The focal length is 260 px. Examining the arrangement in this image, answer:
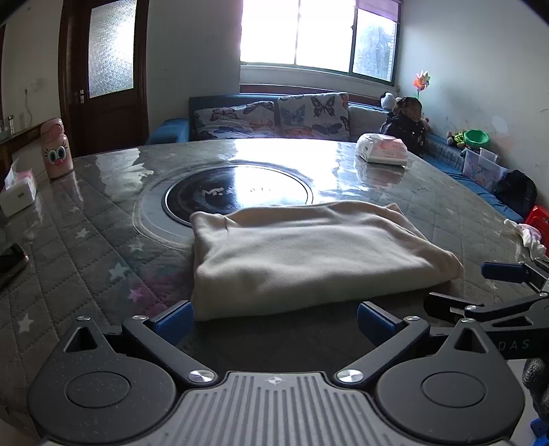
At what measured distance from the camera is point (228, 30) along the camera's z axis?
150.2 centimetres

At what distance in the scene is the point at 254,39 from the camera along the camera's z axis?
6.866 feet

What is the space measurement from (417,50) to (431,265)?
3.352m

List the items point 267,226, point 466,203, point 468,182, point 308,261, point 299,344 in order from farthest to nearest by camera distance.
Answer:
1. point 468,182
2. point 466,203
3. point 267,226
4. point 308,261
5. point 299,344

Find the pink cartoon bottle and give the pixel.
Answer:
(56, 147)

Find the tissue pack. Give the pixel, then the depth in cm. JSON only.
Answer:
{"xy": [381, 151], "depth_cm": 57.2}

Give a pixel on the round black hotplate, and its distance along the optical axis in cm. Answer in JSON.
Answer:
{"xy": [240, 192], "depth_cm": 40.4}

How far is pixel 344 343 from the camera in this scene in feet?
0.619

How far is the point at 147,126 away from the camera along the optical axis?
176.9 cm

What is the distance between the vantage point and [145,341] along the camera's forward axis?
0.244 feet

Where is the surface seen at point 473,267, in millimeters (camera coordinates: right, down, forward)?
(271, 34, 274)

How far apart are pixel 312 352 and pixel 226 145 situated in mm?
571

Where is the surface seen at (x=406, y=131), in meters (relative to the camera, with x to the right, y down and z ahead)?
(0.938, -0.804, 1.557)

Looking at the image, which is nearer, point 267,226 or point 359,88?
point 267,226

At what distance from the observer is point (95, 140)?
5.827 ft

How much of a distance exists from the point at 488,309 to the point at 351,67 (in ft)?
10.786

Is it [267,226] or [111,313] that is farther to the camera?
[267,226]

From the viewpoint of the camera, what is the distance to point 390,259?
9.27 inches

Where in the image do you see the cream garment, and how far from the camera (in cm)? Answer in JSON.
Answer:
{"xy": [308, 253], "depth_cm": 23.8}

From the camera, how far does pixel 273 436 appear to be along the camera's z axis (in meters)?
0.039

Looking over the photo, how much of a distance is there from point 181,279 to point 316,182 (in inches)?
12.01
